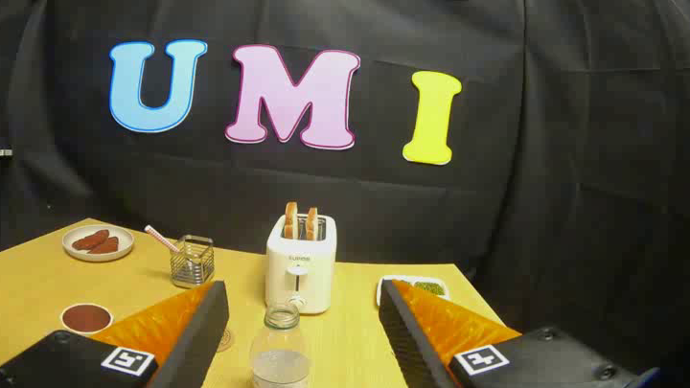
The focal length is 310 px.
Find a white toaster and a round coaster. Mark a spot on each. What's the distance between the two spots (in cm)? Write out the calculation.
White toaster: at (297, 258), depth ≈ 47.1 cm
Round coaster: at (84, 318), depth ≈ 28.1 cm
Offset in the image plane ≈ 28.6 cm
Depth offset = 47.1 - 28.1 = 19.0 cm
Straight-line distance = sqrt(offset in the image plane^2 + depth offset^2) = sqrt(28.6^2 + 19.0^2) = 34.3 cm
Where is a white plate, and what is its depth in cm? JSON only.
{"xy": [80, 232], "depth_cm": 65.2}
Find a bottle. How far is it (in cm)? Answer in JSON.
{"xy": [281, 361], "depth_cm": 21.5}
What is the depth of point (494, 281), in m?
0.836
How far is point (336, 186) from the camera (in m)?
0.809
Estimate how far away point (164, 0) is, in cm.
77.8
